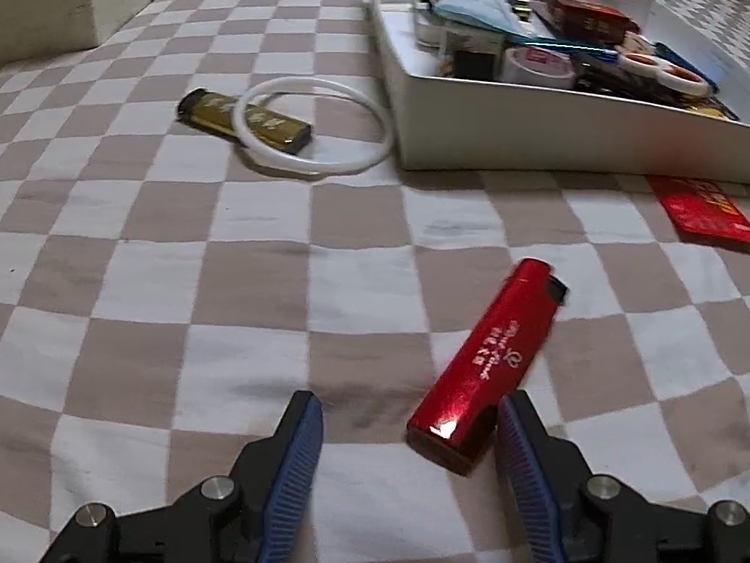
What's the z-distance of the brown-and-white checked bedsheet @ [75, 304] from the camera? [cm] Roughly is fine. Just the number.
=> 13
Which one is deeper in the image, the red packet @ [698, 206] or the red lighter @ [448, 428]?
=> red packet
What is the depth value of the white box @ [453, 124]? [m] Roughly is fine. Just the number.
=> 0.18
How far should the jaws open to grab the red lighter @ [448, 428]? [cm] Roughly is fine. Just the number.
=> 2
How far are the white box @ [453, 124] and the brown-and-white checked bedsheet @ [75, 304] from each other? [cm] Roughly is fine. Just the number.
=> 17
